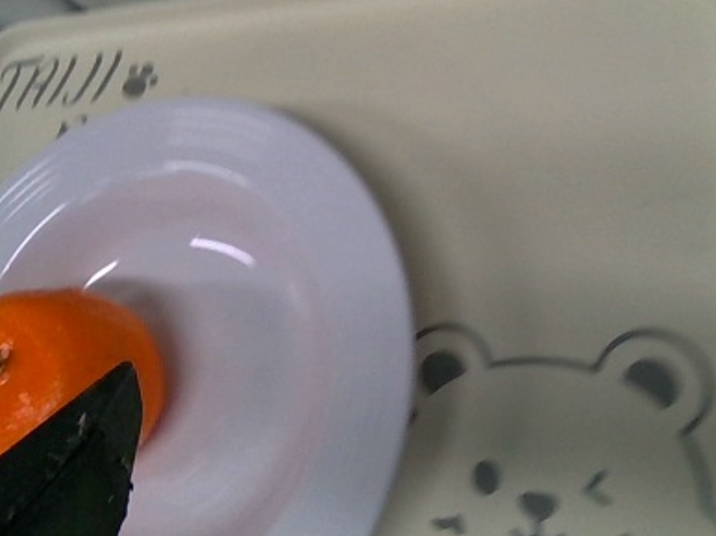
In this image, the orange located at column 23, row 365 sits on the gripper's left.
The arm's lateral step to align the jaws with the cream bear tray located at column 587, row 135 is seven centimetres to the right.
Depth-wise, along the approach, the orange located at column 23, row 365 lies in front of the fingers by eleven centimetres.
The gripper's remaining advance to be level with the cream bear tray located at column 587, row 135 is eighteen centimetres.
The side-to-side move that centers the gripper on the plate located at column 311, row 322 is three centimetres to the left.
